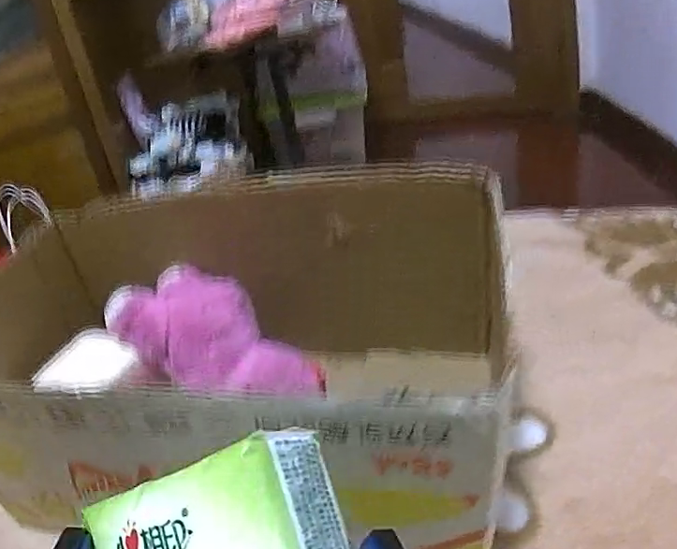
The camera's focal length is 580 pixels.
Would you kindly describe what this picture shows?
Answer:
The picture shows a green and white package near the gripper in front of an open cardboard box containing a pink plush toy and a white item, with shelves and a doorway in the background.
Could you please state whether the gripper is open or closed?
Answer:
Open, around a green package.
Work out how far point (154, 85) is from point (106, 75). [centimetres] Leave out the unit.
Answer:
18
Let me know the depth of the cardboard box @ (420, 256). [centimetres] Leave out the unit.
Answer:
28
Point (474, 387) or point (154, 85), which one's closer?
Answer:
point (474, 387)
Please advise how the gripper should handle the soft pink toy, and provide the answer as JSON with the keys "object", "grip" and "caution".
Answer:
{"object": "soft pink toy", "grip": "Close gently around the main body.", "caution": "Avoid pulling on the protruding parts and lift clear of the surrounding walls."}
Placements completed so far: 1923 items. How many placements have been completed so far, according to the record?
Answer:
The record states that 1923 items have been placed so far.
